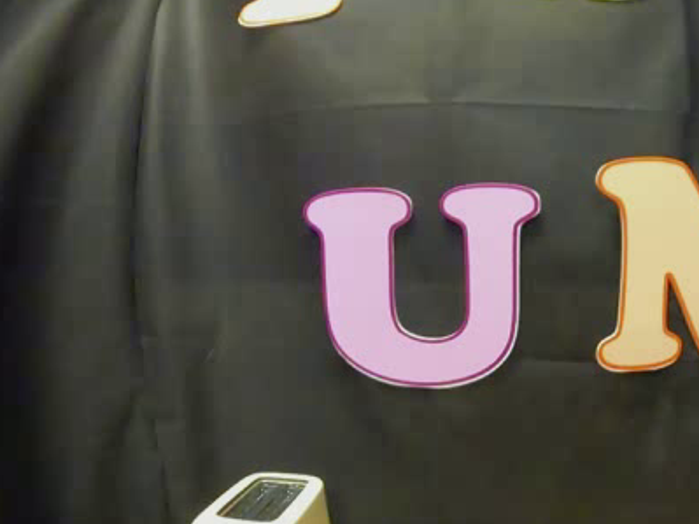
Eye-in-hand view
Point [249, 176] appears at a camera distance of 0.79 m.
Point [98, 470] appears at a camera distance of 0.73 m.
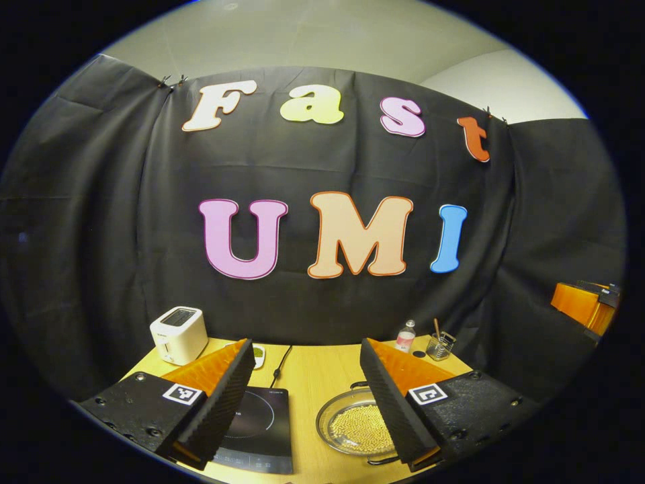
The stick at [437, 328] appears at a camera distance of 0.68 m.
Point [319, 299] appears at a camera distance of 0.71 m.
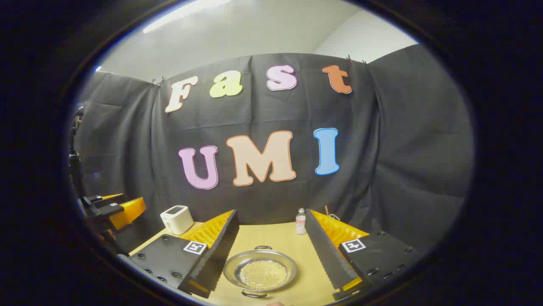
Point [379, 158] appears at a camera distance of 0.70 m.
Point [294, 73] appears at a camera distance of 0.74 m.
